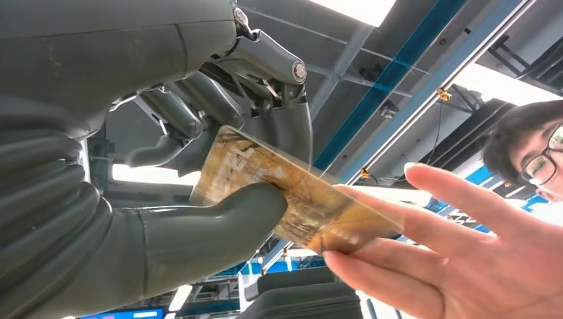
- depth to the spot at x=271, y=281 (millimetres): 549
